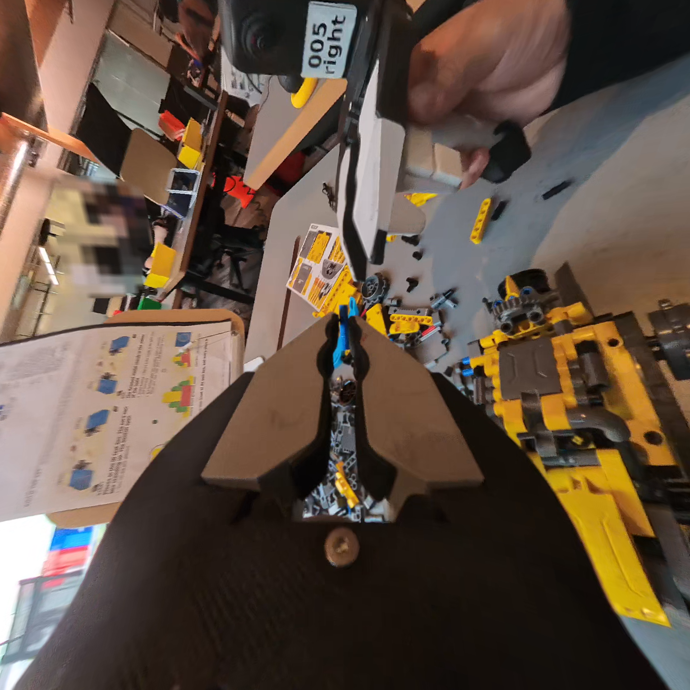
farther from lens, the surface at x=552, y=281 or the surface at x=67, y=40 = the surface at x=67, y=40
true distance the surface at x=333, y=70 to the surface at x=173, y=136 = 5310 millimeters
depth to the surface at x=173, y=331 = 516 millimeters
